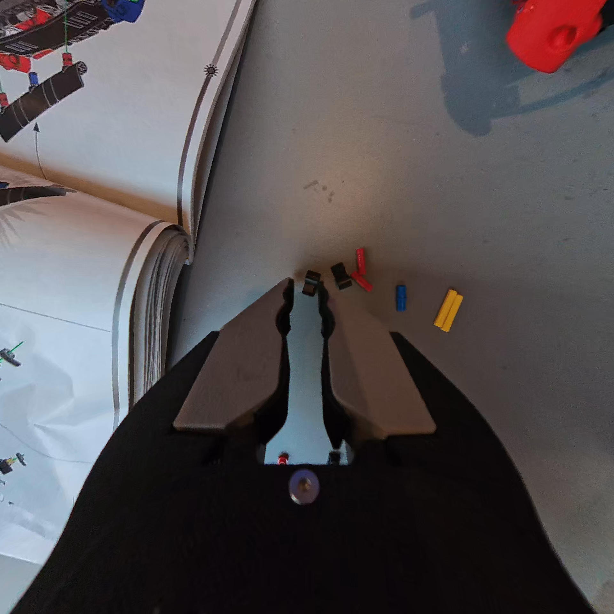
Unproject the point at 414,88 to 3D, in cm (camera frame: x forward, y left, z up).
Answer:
(13.6, -5.7, 11.6)

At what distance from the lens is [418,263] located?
0.155 meters

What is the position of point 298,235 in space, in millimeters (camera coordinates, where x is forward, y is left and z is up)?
(152, 5, 42)

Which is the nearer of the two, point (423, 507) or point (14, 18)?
point (423, 507)

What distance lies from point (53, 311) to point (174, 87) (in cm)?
11.2

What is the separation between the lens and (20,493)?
17.2 centimetres

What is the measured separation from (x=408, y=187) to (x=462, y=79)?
0.191 feet

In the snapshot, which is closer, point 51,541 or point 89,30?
point 89,30

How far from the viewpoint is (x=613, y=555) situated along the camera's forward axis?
0.195 meters

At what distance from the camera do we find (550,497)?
186mm

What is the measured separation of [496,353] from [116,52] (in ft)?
0.847

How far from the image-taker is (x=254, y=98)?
0.138 metres

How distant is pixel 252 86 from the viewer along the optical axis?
0.448 feet

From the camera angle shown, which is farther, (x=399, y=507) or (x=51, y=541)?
(x=51, y=541)

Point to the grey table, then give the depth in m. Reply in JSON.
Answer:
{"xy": [432, 166], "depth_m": 0.144}

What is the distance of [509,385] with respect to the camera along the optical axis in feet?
0.556

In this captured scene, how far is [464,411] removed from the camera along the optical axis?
6.8 centimetres

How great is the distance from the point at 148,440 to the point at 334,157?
15.1 centimetres
